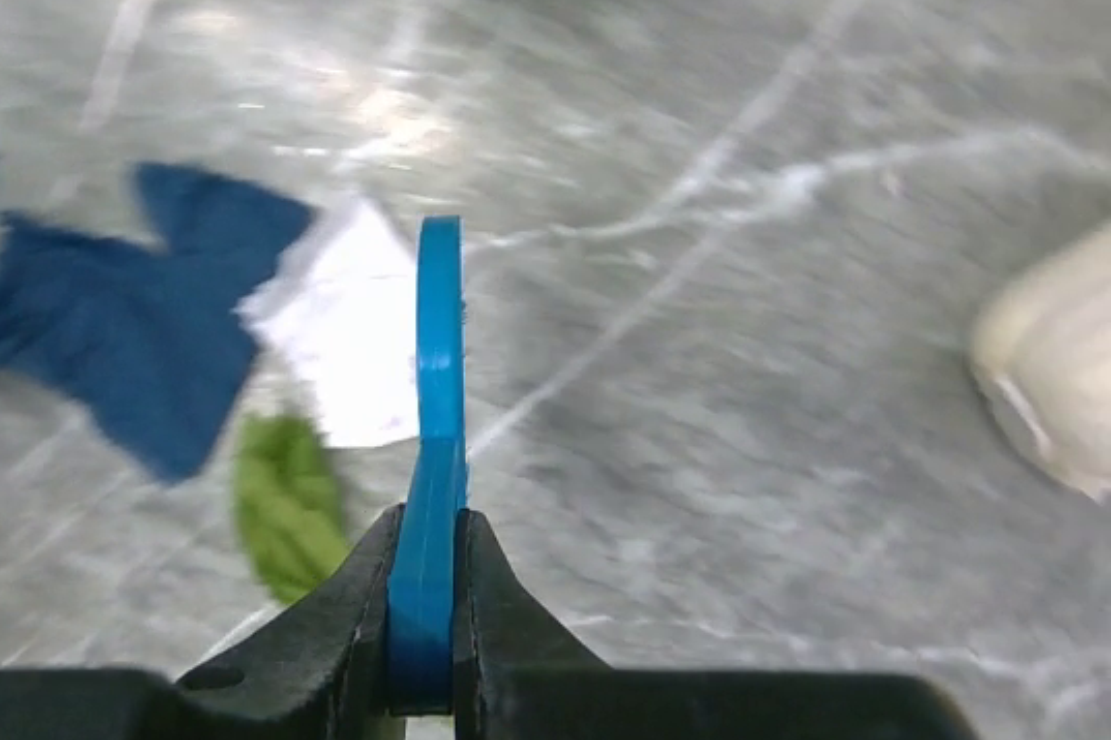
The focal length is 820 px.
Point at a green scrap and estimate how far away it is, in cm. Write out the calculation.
Position in the image: (286, 486)
Edges: (237, 515), (339, 499)
Apparent size = √((339 - 237)² + (515 - 499)²) = 103 px
True size ≈ 3.9 cm
Depth = focal length · true size / apparent size = 820 · 3.9 / 103 = 31.0 cm
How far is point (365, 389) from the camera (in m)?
0.302
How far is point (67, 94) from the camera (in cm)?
29.1
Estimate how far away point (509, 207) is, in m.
0.284
